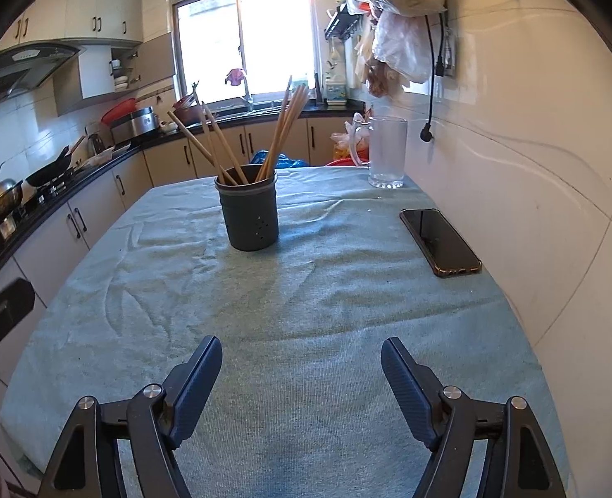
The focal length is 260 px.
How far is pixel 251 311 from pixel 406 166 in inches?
32.60

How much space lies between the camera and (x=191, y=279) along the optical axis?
0.990 ft

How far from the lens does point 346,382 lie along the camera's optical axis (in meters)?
0.187

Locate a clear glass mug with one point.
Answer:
(384, 152)

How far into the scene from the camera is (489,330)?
211 millimetres

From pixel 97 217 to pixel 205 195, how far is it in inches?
36.65

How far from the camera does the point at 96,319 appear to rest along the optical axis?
243 millimetres

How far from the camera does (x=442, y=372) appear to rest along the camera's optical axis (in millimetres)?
183

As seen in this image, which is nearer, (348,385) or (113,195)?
(348,385)

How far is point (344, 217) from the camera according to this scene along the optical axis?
0.407 m

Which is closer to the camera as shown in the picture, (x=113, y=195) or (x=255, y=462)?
(x=255, y=462)

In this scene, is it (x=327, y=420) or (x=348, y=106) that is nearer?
(x=327, y=420)

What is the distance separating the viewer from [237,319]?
0.248 metres

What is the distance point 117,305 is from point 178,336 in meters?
0.126

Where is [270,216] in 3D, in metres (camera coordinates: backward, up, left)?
(-0.333, 0.043, 0.047)

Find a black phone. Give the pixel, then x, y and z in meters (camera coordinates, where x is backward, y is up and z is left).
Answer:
(440, 243), at (-0.328, 0.012, -0.193)

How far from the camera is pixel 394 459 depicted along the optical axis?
12.8 cm

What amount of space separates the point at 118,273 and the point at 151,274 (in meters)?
0.075

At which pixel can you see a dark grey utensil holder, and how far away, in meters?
[249,214], 0.311 meters

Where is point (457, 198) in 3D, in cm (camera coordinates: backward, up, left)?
(-55.1, 13.4, -38.2)
